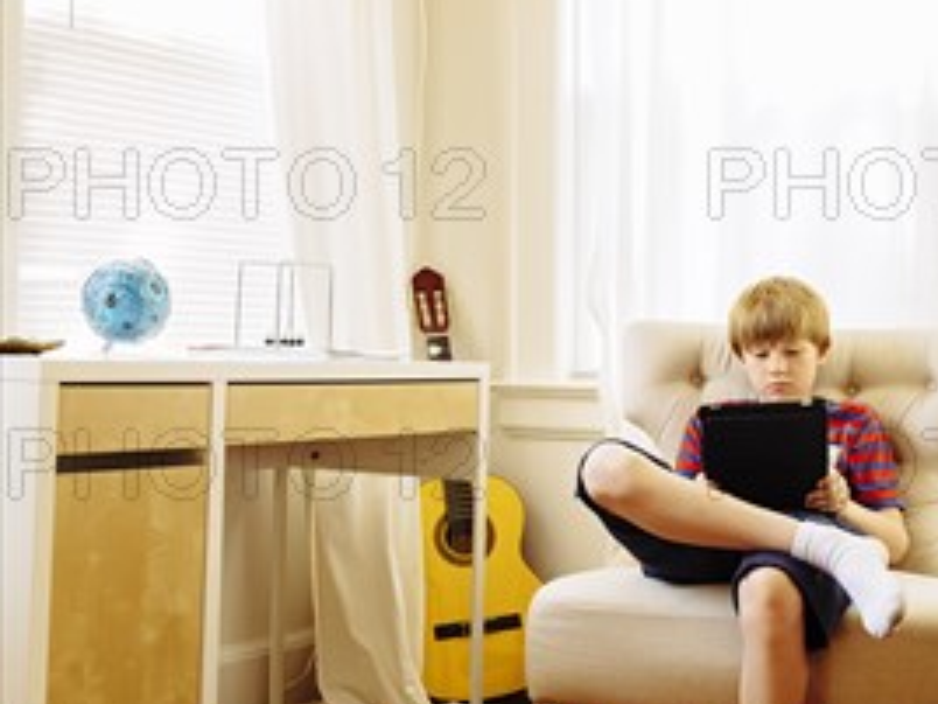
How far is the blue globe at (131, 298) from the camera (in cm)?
256.8
